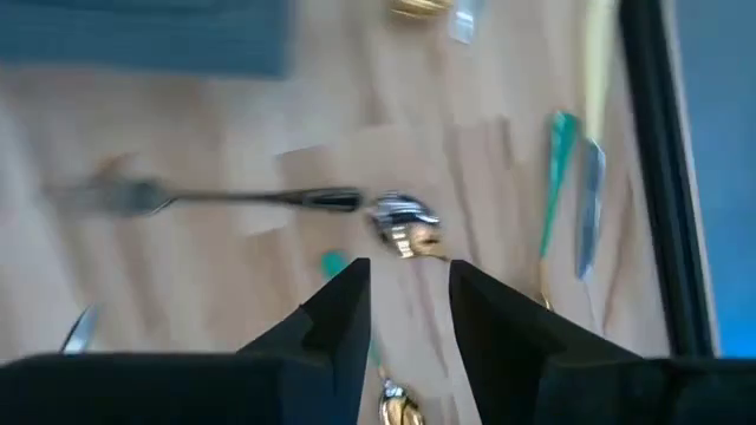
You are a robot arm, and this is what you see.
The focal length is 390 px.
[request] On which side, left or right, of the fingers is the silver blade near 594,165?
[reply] right
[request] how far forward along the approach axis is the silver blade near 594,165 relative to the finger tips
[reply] 18.2cm
